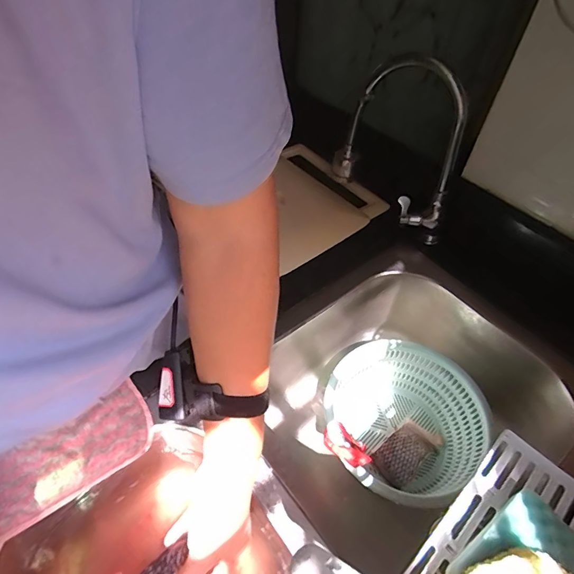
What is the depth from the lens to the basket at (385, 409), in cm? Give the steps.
Edge pixels: (326, 423), (491, 423)
Real size parallel to the image plane ≈ 27.3 cm
Size in the image = 491 − 326 = 165 px
Focal length ≈ 400 px
Depth = focal length × real size ÷ size in the image = 400 × 27.3 ÷ 165 = 66.2 cm
